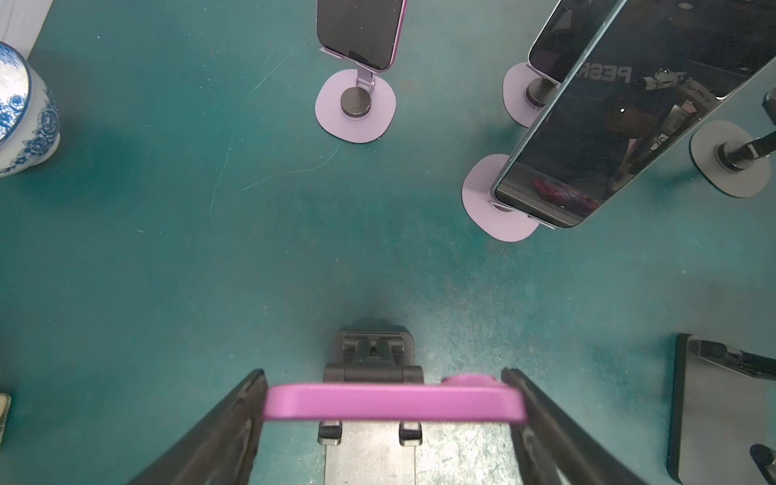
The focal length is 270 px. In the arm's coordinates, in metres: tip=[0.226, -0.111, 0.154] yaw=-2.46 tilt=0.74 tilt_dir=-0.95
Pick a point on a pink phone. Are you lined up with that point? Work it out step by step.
Pink phone: pixel (394, 403)
Where the gripper would land if lowered straight down: (384, 387)
Error right in the image ≈ 0.001 m
Error up in the image ≈ 0.004 m
Image right, in the arm's axes = (cos(yaw), sin(yaw)) = (cos(-2.46), sin(-2.46)) = (-0.777, -0.630)
Image up, in the arm's axes = (-sin(yaw), cos(yaw)) = (0.630, -0.777)
Move = error right × image right + error up × image up = 0.001 × (-0.777, -0.630) + 0.004 × (0.630, -0.777) = (0.002, -0.004) m
New position = tip + move = (0.226, -0.111) + (0.002, -0.004) = (0.228, -0.115) m
Distance to move = √(0.002² + (-0.004)²) = 0.004 m
Lined up (within 0.02 m)? 0.004 < 0.02, so yes
